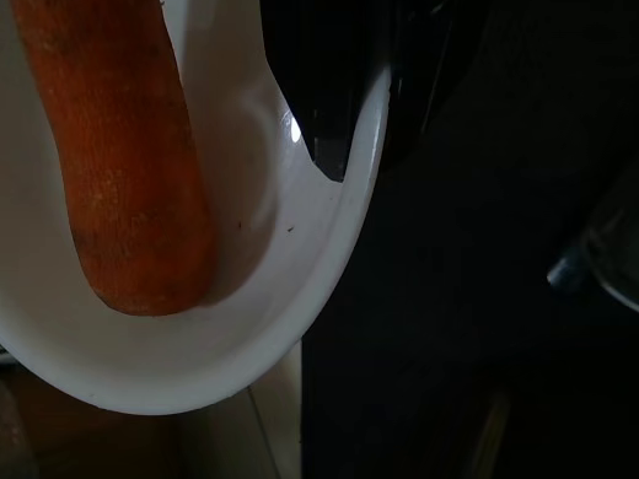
Relative to the camera, point (75,28) sits at a depth of 9.0 centimetres.
Measured from the camera, the farther of point (530,170) and point (68,53) is point (530,170).
A straight line from point (530,170) to point (242,168) would be 50.8 centimetres long.
The real-world distance between point (75,28) and point (191,30) is approximately 4.9 centimetres.
Point (300,246) has a depth from the camera of 11.0 centimetres.
